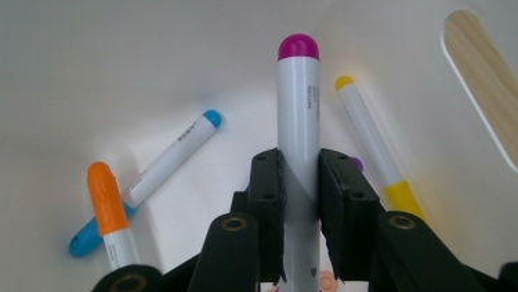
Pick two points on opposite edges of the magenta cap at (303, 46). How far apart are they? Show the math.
True size ≈ 1.3 cm
Edge pixels: (281, 46), (317, 46)
Size in pixels = 317 - 281 = 36 px
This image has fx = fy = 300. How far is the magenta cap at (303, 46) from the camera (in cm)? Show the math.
Depth = focal length * true size / size in pixels = 300 * 1.3 / 36 = 10.8 cm
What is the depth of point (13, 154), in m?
0.173
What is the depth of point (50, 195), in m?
0.194
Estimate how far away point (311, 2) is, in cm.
16.9
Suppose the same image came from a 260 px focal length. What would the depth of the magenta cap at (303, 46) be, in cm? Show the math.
Depth = focal length * true size / size in pixels = 260 * 1.3 / 36 = 9.4 cm
